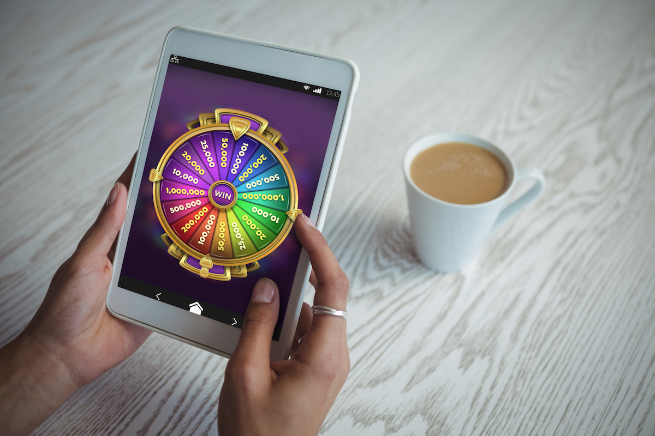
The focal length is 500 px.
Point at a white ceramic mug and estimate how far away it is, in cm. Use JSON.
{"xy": [460, 220], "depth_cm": 34.8}
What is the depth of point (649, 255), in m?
0.41
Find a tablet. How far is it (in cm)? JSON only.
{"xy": [227, 183], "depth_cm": 33.9}
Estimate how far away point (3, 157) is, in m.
0.47
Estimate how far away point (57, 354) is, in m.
0.33
